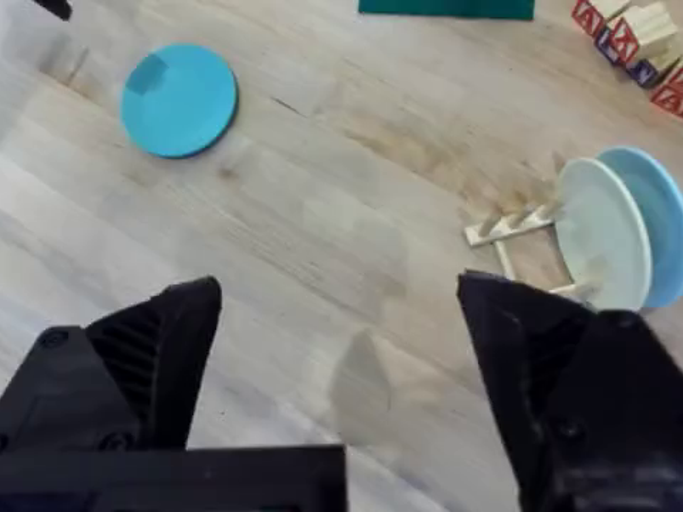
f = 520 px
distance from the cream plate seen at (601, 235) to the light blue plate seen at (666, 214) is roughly 0.044 m
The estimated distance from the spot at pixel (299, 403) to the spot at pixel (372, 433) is 0.064 m.
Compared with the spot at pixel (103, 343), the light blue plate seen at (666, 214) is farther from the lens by 0.185 m.
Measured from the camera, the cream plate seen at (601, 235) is 0.362 m away.
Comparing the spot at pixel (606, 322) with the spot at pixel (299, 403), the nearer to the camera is the spot at pixel (606, 322).
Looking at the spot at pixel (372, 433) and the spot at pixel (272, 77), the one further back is the spot at pixel (272, 77).
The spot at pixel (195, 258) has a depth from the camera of 0.470 m.
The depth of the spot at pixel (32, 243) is 0.493 m.
